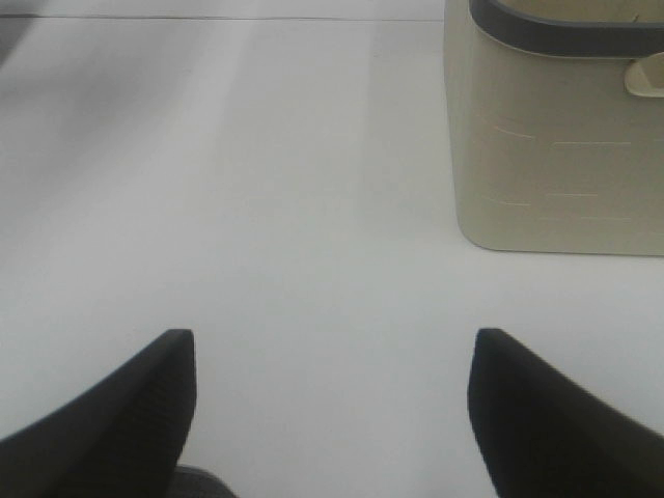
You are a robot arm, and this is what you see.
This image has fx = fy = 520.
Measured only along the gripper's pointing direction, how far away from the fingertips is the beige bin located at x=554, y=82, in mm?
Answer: 199 millimetres.
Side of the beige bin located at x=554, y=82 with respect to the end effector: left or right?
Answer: Right.
